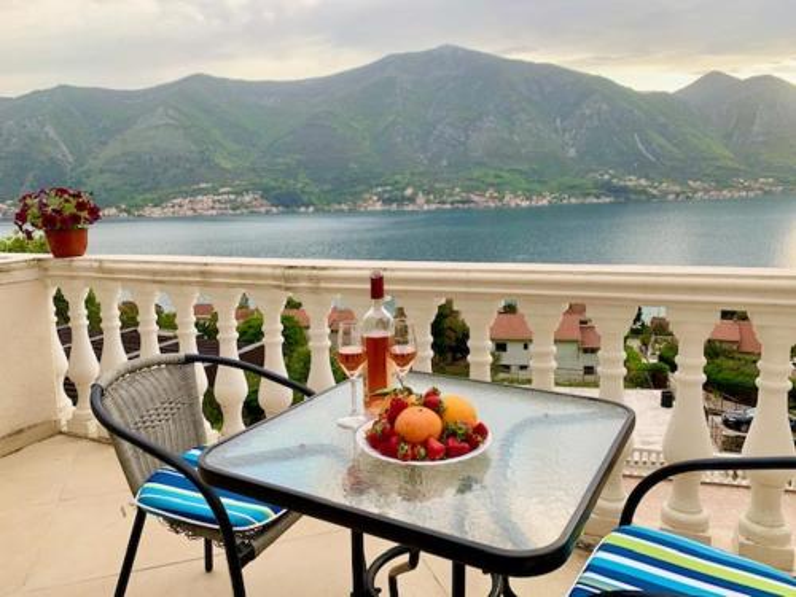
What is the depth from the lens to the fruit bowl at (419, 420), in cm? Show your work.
Edge pixels: (365, 430), (489, 430)
Physical size parallel to the image plane ≈ 24.5 cm
Apparent size = 489 - 365 = 124 px
Focal length ≈ 600 px
Distance from the camera = focal length * physical size / apparent size = 600 * 24.5 / 124 = 118.5 cm
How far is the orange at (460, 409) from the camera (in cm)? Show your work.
Edge pixels: (442, 413), (477, 413)
Physical size parallel to the image plane ≈ 7.1 cm
Apparent size = 477 - 442 = 35 px
Distance from the camera = focal length * physical size / apparent size = 600 * 7.1 / 35 = 121.7 cm
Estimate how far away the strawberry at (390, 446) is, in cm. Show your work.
Edge pixels: (391, 435), (391, 458)
Physical size parallel to the image plane ≈ 4.5 cm
Apparent size = 458 - 435 = 23 px
Distance from the camera = focal length * physical size / apparent size = 600 * 4.5 / 23 = 117.4 cm
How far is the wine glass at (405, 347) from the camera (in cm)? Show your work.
Edge pixels: (406, 318), (398, 383)
Physical size parallel to the image plane ≈ 15.1 cm
Apparent size = sqrt((406 - 398)^2 + (383 - 318)^2) = 65 px
Distance from the camera = focal length * physical size / apparent size = 600 * 15.1 / 65 = 139.4 cm
